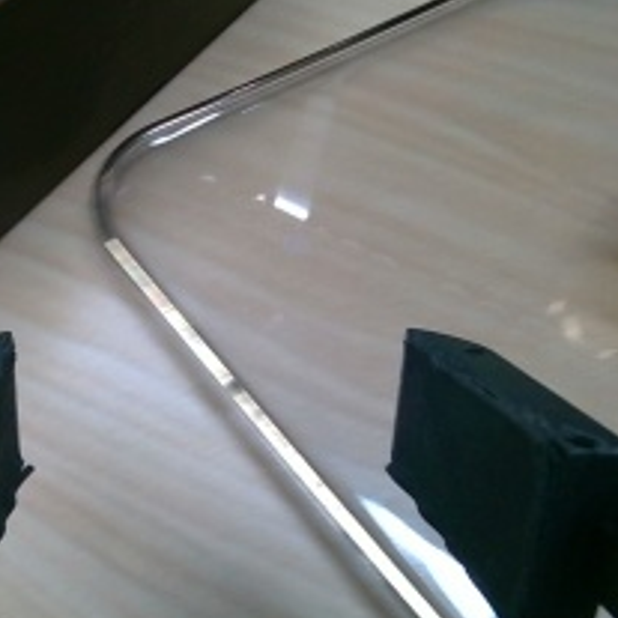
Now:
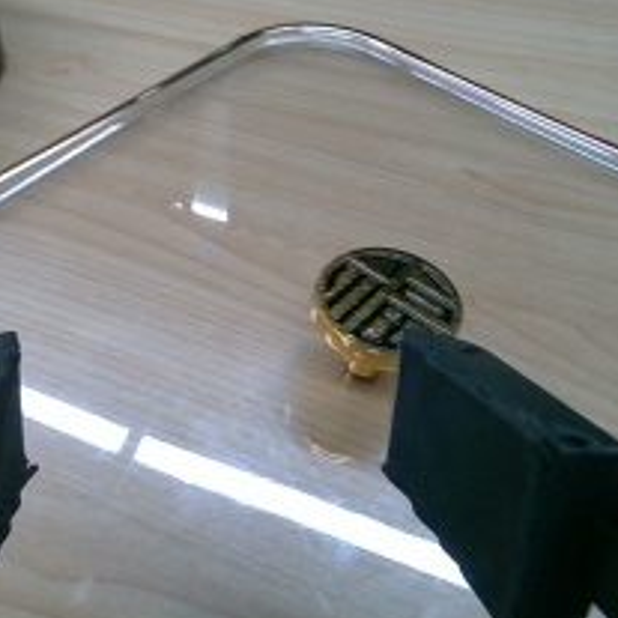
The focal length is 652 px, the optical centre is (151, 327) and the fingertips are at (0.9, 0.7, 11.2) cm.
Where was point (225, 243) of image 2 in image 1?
[508, 146]
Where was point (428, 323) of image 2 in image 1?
out of view
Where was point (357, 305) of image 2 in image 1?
out of view
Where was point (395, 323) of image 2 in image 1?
out of view
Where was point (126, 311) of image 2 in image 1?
[419, 193]
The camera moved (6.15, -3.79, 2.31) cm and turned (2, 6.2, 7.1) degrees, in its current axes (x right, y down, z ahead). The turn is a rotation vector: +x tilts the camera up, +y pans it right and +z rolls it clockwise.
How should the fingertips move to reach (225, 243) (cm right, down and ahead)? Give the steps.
Same point in image 1: (508, 146)
Lens distortion: small
With the camera's turn undone = (508, 146) rotated by (-2, -6.2, -7.1) degrees = (397, 142)
Disparity in x = 397 - 225 = 172 px
Pixels from centre = 397 - 151 = 246 px
Depth = (focal length * move right - pixels from centre * move ahead) / disparity = (652 * 6.15 - 246 * 2.31) / 172 = (4009.8 - 568.26) / 172 = 3441.54 / 172 = 20.0 cm
Right of the camera = (x - centre x) * depth / focal length = (225 - 151) * 20.0 / 652 = 2.3 cm
Down from the camera = (y - centre y) * depth / focal length = (243 - 327) * 20.0 / 652 = -2.6 cm
From the fingertips = (right, down, depth) - fingertips = (2.3, -2.6, 20.0) - (0.9, 0.7, 11.2) = (1.4, -3.3, 8.8) cm
Between the fingers? no
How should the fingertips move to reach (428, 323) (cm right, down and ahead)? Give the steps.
Same point in image 1: out of view, so can't triangulate
Depth ~ 14.3 cm
Right of the camera = (x - centre x) * depth / focal length = (428 - 151) * 14.3 / 652 = 6.1 cm
Down from the camera = (y - centre y) * depth / focal length = (323 - 327) * 14.3 / 652 = -0.1 cm
From the fingertips = (right, down, depth) - fingertips = (6.1, -0.1, 14.3) - (0.9, 0.7, 11.2) = (5.2, -0.8, 3.1) cm
Between the fingers? no
